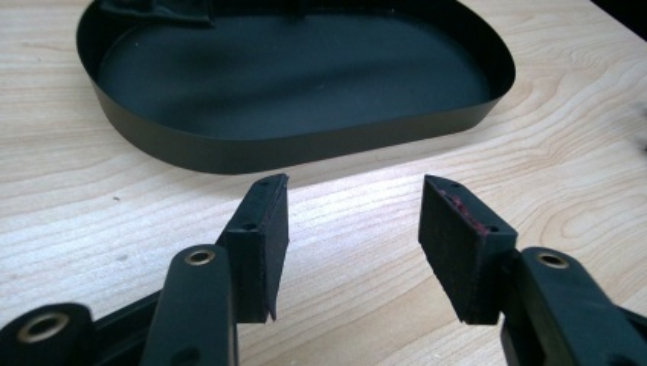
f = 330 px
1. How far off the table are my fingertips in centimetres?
~6.0cm
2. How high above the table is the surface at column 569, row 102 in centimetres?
~0.0cm
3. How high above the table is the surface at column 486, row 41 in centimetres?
~2.2cm
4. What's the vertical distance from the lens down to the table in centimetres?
~15.3cm
